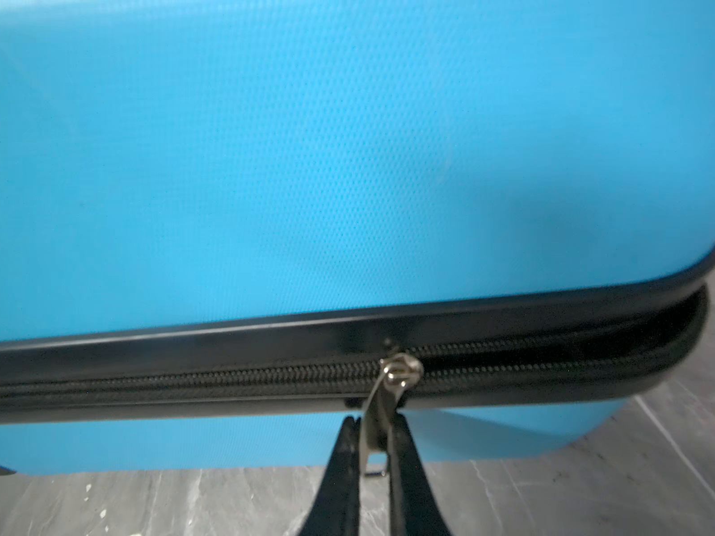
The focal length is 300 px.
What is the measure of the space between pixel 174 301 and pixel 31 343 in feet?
0.154

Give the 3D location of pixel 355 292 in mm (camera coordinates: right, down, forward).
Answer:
(0, 6, 74)

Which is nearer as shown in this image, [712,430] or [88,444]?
[88,444]

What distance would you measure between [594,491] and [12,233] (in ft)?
0.847

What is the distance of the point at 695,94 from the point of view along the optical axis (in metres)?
0.046

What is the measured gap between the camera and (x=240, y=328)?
0.255 feet

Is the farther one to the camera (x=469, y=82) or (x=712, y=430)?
(x=712, y=430)

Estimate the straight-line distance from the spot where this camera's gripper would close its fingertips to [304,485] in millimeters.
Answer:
141

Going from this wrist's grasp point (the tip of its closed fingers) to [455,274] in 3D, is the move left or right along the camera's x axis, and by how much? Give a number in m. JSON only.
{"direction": "right", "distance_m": 0.020}

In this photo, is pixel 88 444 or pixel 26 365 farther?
pixel 88 444

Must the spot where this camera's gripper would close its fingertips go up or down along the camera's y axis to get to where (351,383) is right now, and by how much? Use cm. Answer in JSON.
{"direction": "up", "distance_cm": 1.8}

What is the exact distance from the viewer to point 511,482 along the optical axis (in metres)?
0.175

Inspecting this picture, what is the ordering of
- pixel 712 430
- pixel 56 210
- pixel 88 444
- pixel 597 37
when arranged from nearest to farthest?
1. pixel 597 37
2. pixel 56 210
3. pixel 88 444
4. pixel 712 430

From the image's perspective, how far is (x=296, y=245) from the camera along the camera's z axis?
0.066m

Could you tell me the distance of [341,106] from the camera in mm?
51

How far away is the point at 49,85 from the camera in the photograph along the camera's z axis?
0.172 ft

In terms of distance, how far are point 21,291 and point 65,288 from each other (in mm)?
12

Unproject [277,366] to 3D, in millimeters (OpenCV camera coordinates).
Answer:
(-22, 25, 86)

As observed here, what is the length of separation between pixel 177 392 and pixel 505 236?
0.307 feet

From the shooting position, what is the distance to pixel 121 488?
0.233m

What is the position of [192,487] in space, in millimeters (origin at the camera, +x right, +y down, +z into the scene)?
(-114, 143, 220)

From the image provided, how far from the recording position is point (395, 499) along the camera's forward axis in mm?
64

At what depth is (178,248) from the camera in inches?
2.66

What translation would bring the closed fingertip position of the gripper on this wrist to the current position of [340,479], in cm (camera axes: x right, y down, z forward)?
(-0.7, -0.4, -2.8)

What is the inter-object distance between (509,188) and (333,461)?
0.219ft

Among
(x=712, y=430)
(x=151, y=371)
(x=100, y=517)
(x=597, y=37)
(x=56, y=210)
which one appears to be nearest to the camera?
(x=597, y=37)

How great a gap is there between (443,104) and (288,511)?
0.232m
